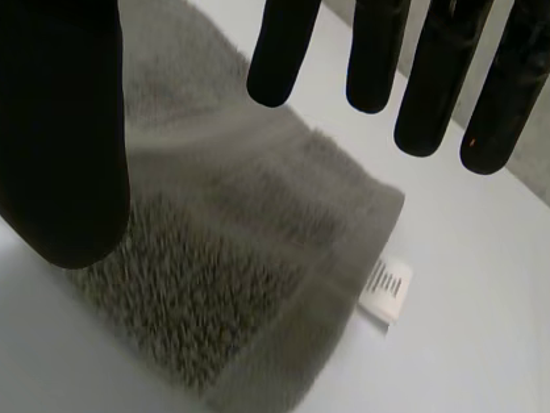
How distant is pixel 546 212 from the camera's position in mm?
586

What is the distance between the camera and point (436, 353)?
9.41 inches

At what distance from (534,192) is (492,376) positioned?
430mm

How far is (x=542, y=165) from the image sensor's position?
60.6 centimetres

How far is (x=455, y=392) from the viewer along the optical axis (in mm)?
227

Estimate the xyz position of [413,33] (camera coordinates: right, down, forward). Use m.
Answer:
(0.166, -0.207, 0.616)

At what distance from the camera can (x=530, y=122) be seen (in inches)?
23.48

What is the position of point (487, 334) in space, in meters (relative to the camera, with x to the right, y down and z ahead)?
(0.119, 0.072, 0.282)

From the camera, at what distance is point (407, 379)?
0.213 metres

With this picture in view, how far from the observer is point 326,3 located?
2.103 feet

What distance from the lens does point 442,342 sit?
0.815ft

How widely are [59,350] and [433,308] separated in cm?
19.1

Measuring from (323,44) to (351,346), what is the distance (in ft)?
1.337

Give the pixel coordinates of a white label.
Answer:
[386,287]
